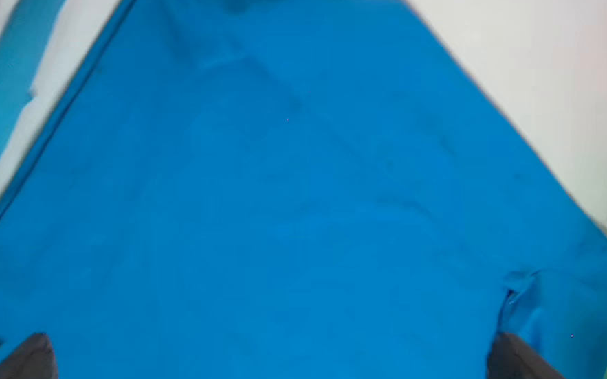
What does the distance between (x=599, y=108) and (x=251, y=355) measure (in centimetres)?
42.0

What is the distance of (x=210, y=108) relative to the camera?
24.3 centimetres

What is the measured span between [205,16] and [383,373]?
0.28 metres

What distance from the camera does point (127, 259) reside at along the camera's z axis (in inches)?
9.40

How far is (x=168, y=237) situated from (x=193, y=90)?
7.5cm

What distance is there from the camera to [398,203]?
0.34 metres

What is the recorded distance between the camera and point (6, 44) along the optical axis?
15.5cm

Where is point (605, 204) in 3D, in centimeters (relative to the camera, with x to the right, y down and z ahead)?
(32.3, 1.0, 53.3)

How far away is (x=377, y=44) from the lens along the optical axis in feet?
0.97

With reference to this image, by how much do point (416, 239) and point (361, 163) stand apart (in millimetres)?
82

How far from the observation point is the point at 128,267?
0.24m

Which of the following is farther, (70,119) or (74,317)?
(74,317)

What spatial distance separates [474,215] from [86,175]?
0.985 ft

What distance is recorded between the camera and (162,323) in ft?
0.85

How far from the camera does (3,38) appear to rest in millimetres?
153

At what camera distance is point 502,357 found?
0.316 ft

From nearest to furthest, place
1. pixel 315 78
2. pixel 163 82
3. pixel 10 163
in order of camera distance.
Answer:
pixel 10 163
pixel 163 82
pixel 315 78

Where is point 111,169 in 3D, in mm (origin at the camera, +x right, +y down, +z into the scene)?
(-95, -10, 222)

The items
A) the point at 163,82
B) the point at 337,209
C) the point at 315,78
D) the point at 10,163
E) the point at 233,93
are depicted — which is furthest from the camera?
the point at 337,209

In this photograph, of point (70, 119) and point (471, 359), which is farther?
point (471, 359)

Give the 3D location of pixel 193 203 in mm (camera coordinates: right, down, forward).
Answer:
(-60, 6, 252)

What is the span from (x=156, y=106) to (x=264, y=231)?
97 mm

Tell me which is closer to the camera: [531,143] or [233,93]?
[233,93]
